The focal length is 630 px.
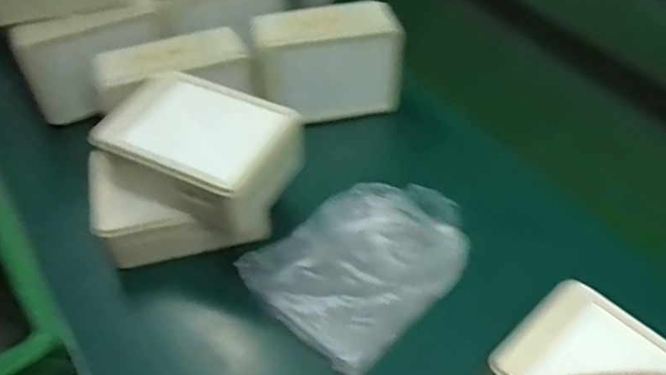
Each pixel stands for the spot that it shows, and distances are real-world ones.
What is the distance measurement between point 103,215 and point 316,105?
22.8 cm

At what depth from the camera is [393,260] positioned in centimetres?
53.1

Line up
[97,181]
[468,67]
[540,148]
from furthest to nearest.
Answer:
1. [540,148]
2. [468,67]
3. [97,181]

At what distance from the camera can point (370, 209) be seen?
56.6 cm

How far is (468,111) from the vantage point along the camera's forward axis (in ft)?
2.29

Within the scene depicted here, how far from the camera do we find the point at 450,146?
70.6 cm

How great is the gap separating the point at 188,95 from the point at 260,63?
3.78 inches

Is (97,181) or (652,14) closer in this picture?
(97,181)

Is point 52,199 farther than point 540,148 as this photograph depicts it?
No

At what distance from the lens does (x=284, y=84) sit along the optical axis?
23.70 inches

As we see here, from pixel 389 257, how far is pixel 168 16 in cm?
35.6

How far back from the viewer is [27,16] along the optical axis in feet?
2.11

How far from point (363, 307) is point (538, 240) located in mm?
376

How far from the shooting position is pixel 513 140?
0.74 meters

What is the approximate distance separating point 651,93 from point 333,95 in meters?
0.41

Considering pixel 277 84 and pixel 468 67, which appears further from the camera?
pixel 468 67

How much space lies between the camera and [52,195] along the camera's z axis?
655 mm

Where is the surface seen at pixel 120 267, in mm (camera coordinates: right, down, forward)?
(-187, 70, 550)

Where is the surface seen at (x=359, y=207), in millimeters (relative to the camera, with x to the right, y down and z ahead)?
(24, 18, 568)

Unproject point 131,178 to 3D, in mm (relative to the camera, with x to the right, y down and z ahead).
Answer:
(-165, -7, 515)

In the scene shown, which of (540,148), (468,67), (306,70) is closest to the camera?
(306,70)

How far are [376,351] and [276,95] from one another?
262 millimetres

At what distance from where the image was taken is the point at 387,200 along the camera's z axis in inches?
22.63
